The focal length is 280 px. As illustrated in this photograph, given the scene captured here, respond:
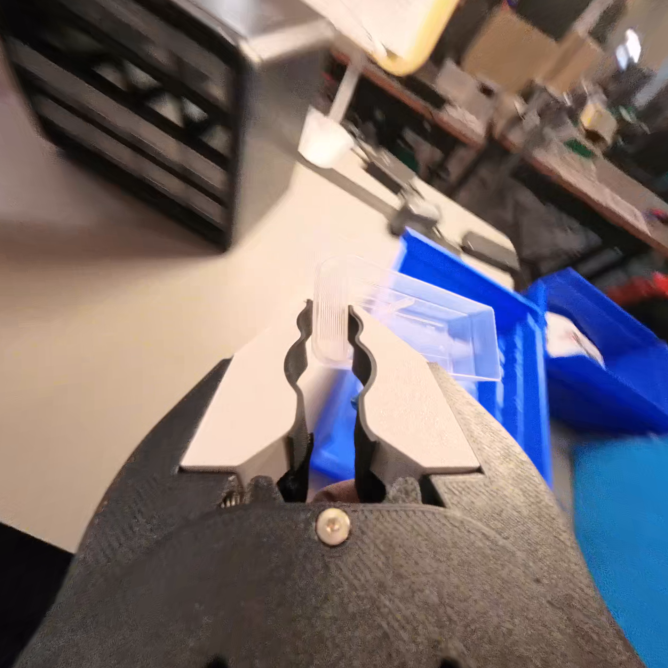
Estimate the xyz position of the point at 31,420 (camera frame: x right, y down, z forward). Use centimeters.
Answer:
(-25.0, 7.2, 23.1)

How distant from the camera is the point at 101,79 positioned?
0.883 ft

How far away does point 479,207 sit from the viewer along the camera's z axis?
2472 mm

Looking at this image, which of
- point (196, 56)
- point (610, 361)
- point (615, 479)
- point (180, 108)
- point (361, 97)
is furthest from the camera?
point (361, 97)

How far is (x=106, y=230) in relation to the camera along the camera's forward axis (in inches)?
12.84

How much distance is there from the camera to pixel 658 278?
2383 mm

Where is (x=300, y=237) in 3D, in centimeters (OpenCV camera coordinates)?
(-5.1, -14.8, 42.9)

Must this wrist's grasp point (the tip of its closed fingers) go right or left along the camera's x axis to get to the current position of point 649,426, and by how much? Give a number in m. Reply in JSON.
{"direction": "right", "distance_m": 0.574}

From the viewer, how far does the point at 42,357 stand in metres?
0.252

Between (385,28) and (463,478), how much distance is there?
0.636 metres

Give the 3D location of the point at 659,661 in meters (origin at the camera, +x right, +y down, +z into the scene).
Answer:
(0.388, 0.391, 0.335)

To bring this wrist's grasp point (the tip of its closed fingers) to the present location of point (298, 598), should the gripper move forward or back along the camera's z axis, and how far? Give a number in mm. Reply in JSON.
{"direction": "back", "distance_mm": 111}

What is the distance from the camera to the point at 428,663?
3.7 cm

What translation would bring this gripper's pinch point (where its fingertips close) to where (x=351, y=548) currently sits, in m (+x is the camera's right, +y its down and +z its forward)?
(0.005, 0.051, -0.105)

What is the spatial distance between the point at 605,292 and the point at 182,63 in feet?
10.766

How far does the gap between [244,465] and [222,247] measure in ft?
1.171

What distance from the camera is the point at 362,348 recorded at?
104 mm

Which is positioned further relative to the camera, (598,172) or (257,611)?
(598,172)

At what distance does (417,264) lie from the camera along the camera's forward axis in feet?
1.267

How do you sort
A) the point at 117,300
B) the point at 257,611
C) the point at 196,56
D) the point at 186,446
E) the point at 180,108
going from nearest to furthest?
the point at 257,611, the point at 186,446, the point at 196,56, the point at 180,108, the point at 117,300

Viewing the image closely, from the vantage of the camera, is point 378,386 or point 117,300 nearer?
point 378,386

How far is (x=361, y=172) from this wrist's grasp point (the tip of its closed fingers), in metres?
0.518

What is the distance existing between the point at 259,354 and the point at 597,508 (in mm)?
683

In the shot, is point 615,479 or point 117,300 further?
point 615,479

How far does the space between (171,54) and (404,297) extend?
262mm

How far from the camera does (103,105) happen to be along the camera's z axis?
0.931 ft

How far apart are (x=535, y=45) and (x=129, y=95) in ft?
5.621
